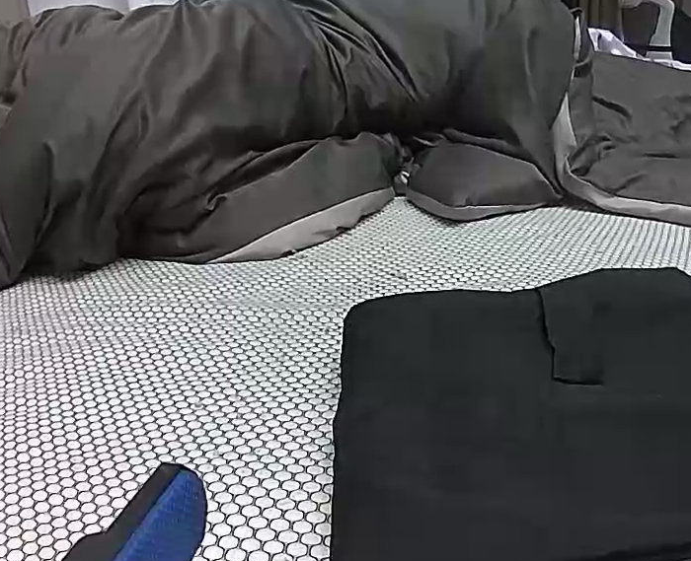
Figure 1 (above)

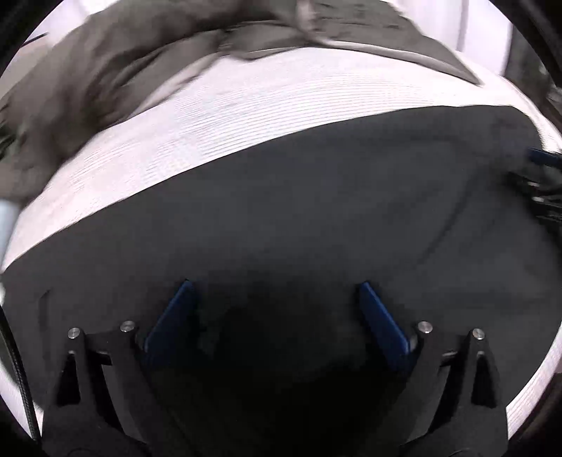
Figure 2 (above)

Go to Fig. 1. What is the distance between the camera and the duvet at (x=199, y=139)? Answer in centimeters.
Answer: Maybe 65.3 cm.
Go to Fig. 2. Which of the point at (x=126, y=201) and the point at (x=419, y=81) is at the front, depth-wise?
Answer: The closer one is the point at (x=126, y=201).
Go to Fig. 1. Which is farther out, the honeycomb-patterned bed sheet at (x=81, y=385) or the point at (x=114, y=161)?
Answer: Looks like the point at (x=114, y=161).
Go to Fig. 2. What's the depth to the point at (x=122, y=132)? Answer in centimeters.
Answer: It's about 29.3 cm away.
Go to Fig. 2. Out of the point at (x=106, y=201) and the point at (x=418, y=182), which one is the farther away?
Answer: The point at (x=106, y=201), I'd say.
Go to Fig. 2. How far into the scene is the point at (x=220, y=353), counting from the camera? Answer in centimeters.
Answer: Somewhere near 11.1 cm.
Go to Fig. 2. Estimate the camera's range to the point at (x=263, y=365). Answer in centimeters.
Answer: It's roughly 10.6 cm from the lens.
